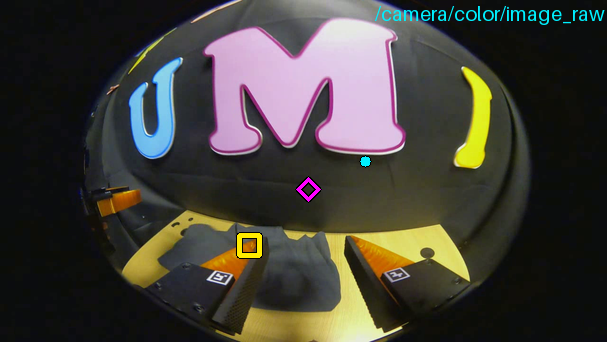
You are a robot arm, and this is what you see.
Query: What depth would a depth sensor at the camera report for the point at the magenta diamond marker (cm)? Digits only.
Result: 31.3
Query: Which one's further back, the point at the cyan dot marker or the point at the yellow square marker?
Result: point at the cyan dot marker
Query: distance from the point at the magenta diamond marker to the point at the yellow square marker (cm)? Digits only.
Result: 20.8
